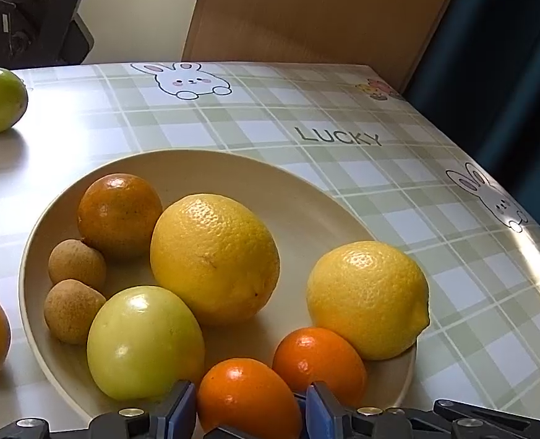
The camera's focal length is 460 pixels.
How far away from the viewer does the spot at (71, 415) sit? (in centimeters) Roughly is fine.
16
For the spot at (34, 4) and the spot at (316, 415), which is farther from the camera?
spot at (34, 4)
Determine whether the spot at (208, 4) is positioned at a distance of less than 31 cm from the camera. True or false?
false
